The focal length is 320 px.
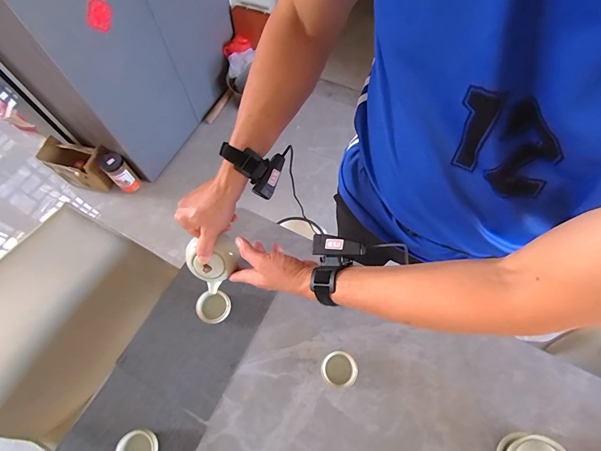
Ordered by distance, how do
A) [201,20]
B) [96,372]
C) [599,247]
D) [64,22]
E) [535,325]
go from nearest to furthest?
1. [599,247]
2. [535,325]
3. [96,372]
4. [64,22]
5. [201,20]

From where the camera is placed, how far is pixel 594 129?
0.19 m

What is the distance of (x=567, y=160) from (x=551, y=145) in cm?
1.7

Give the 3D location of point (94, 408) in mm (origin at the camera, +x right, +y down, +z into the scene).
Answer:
(-347, 308, 542)

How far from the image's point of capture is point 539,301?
257 mm

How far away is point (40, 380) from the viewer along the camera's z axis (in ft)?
2.10

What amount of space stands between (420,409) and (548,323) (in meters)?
0.36

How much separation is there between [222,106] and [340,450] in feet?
5.58

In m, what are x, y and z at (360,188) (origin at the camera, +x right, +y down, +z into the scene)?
(0.099, -0.061, 0.535)

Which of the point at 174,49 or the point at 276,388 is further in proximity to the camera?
the point at 174,49

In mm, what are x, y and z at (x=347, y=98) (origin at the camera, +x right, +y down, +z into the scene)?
(254, -691, 1744)

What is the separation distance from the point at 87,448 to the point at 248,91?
611mm

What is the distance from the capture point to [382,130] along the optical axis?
1.223 feet

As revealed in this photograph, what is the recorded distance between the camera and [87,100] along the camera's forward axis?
4.643ft

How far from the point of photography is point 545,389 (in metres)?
0.55

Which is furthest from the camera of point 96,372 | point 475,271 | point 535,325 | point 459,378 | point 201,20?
point 201,20

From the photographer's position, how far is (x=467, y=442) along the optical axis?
514mm

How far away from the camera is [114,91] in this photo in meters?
1.50

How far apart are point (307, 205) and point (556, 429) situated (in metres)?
1.13

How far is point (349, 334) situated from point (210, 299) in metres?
0.26

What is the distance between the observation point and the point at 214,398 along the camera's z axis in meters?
0.55

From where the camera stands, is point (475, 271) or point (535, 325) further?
point (475, 271)

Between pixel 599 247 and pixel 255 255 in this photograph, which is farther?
pixel 255 255
